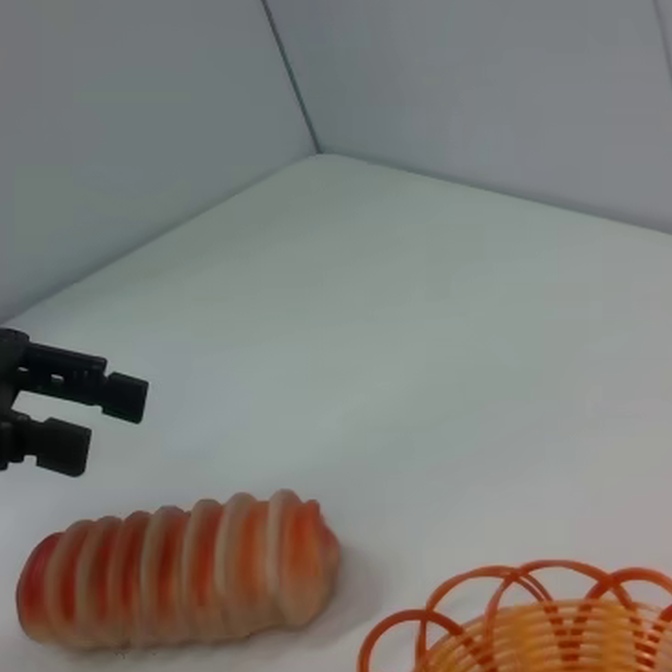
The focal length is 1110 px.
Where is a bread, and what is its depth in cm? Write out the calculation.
Pixel: (177, 566)
Opposite edges: (17, 602), (338, 552)
Span in pixels = √((338 − 17)² + (602 − 552)²) = 325 px
Physical span ≈ 15.4 cm
Depth = focal length × physical span ÷ span in pixels = 1110 × 15.4 ÷ 325 = 52.6 cm
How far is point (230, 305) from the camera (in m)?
0.819
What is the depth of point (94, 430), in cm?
73.3
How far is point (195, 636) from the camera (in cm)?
50.3
